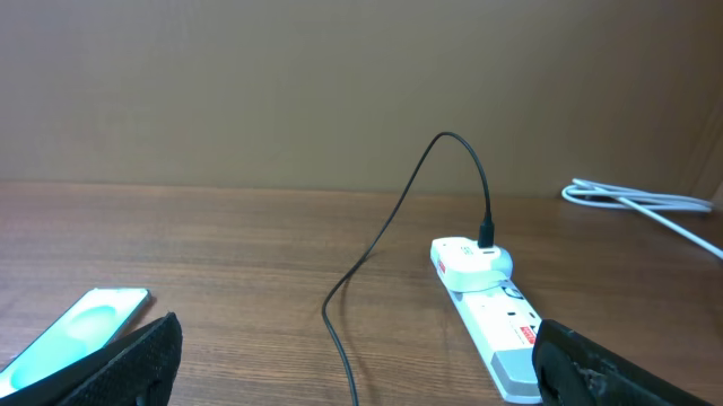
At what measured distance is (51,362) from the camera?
0.301 meters

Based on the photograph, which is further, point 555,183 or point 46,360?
point 555,183

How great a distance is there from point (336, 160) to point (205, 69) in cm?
25.4

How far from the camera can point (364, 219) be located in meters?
0.551

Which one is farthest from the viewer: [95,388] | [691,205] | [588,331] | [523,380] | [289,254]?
[691,205]

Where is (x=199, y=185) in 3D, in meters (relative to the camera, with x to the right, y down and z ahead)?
(-0.288, -0.030, 0.665)

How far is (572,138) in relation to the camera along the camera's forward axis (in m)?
0.596

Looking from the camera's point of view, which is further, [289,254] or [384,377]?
[289,254]

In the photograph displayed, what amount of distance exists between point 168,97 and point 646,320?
708 mm

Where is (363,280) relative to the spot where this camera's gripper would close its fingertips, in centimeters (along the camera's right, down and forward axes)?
(0.6, 5.5, 32.3)

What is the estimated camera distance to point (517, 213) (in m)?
0.571

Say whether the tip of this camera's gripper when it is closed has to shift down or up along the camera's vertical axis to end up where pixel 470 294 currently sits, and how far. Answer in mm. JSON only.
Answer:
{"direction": "down", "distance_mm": 55}

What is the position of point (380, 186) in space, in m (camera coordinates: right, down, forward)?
(0.039, -0.027, 0.650)

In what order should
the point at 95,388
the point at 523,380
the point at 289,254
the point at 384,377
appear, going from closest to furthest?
1. the point at 95,388
2. the point at 523,380
3. the point at 384,377
4. the point at 289,254

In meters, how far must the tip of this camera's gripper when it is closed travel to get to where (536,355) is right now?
0.047

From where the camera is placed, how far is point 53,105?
617 millimetres

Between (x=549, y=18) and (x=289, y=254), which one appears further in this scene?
(x=549, y=18)

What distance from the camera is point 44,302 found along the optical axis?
0.378m

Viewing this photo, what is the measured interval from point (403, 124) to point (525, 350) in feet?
1.308

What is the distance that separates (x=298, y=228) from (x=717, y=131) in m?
0.673

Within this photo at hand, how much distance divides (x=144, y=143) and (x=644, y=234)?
80.7 centimetres

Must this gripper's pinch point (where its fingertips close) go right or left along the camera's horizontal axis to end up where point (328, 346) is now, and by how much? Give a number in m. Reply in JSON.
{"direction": "left", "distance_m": 0.027}

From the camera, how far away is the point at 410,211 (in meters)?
0.576

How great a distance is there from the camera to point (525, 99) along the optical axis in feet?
1.882

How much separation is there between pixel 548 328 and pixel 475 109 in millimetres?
545

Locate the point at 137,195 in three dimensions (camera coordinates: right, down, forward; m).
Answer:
(-0.376, -0.010, 0.621)

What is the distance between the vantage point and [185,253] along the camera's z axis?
46.3 centimetres
